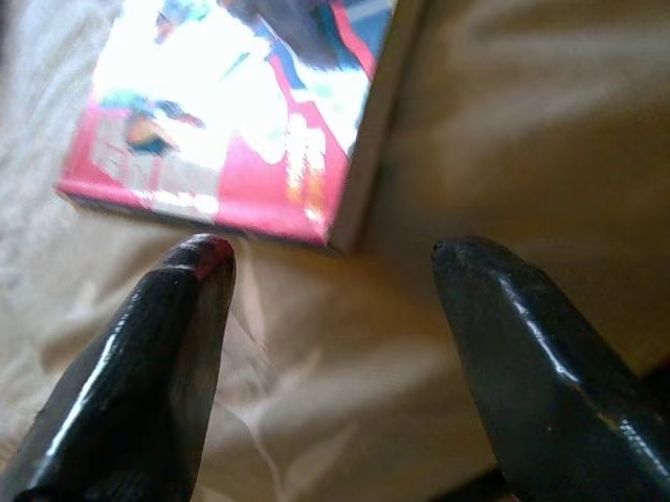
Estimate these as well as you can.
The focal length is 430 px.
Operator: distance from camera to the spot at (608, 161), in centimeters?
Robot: 9.4 cm.
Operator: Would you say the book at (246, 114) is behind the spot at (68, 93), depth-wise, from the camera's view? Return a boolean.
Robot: False
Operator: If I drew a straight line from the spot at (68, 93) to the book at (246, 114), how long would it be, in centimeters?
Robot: 26.0 cm.
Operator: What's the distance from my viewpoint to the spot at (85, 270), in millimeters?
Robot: 191 mm.
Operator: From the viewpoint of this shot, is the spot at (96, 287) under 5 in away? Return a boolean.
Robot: False
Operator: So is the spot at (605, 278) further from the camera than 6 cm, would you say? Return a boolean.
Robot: True
